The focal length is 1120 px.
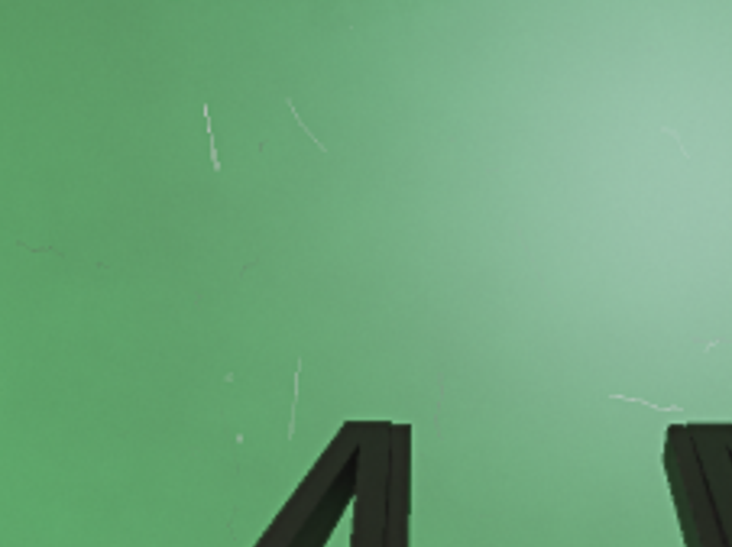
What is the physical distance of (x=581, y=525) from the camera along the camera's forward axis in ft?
0.946

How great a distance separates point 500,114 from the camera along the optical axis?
252 mm

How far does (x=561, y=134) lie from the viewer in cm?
25.2

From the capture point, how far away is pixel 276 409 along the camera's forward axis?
0.289 m

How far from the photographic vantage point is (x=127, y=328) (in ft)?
0.939

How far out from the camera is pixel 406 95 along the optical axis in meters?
0.254

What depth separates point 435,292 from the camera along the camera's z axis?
0.270m

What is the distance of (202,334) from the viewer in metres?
0.284

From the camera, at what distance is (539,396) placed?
27.6 cm
